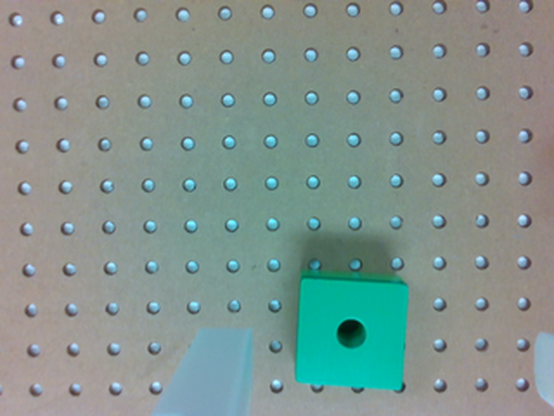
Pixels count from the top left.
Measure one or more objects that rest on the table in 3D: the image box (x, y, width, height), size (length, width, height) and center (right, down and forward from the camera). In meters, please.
green square block: [296, 270, 113, 120]; [0.062, 0.059, 0.031]; [0.042, 0.068, 0.313] m

